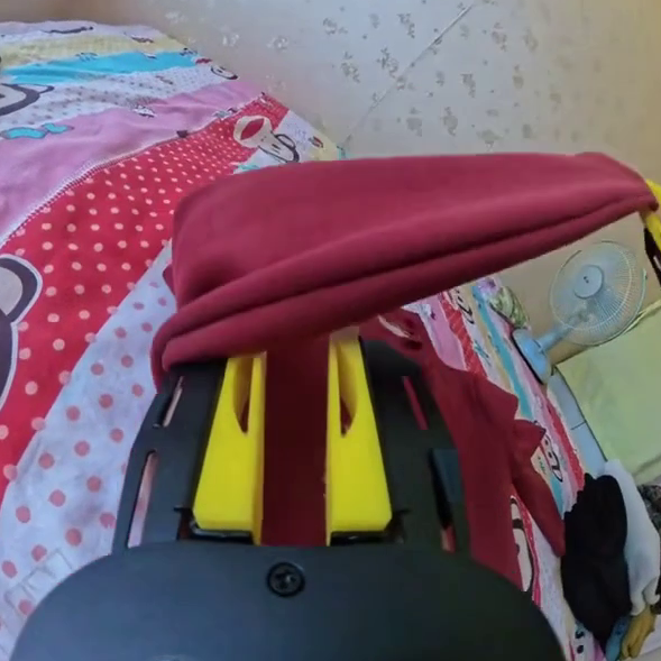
- real distance the point at <340, 64> to the point at <475, 132>: 24.3 inches
- sensor-to-point at <198, 58> distance: 32.3 inches
- sensor-to-point at <271, 130> distance: 28.3 inches
- the point at <107, 217> depth (from camera): 9.2 inches
- the point at <486, 589> camera range: 1.7 inches
- depth to the point at <340, 64>: 37.4 inches
- the point at <379, 514>-to-point at <475, 132> depth gap: 41.5 inches
